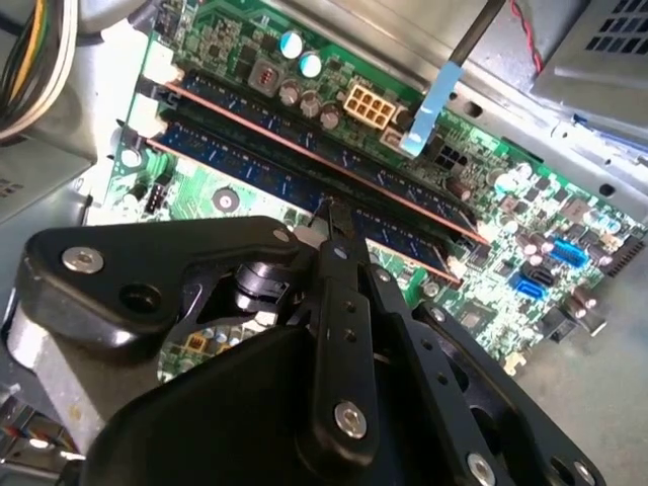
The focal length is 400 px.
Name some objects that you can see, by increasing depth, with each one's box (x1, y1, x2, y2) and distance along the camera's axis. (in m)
grey vented metal box: [532, 0, 648, 146], 0.140 m
grey vented metal box: [0, 140, 90, 316], 0.145 m
bundle of wires: [0, 0, 78, 144], 0.150 m
thin red wire: [510, 0, 544, 74], 0.173 m
green computer motherboard: [104, 0, 646, 362], 0.199 m

